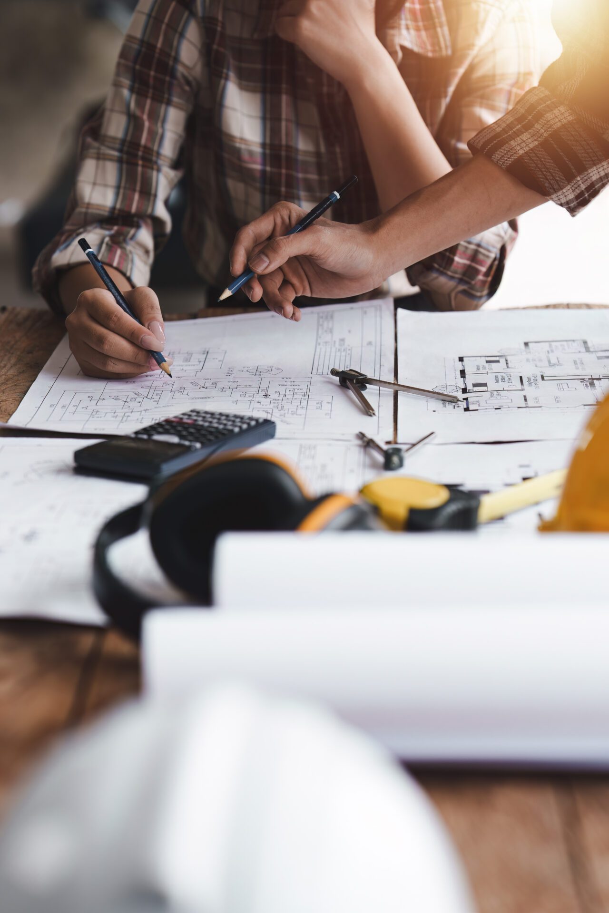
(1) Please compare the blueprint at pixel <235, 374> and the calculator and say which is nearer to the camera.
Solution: calculator
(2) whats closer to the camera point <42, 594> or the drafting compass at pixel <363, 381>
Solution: point <42, 594>
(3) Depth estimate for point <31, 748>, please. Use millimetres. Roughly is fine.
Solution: 717
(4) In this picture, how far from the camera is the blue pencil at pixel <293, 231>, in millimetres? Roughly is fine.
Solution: 1283
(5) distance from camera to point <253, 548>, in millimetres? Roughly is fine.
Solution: 724
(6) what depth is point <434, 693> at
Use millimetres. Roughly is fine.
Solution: 683
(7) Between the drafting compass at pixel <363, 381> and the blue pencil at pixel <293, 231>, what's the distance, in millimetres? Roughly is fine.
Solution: 224
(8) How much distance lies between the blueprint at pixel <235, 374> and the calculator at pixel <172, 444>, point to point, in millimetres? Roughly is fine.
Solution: 219
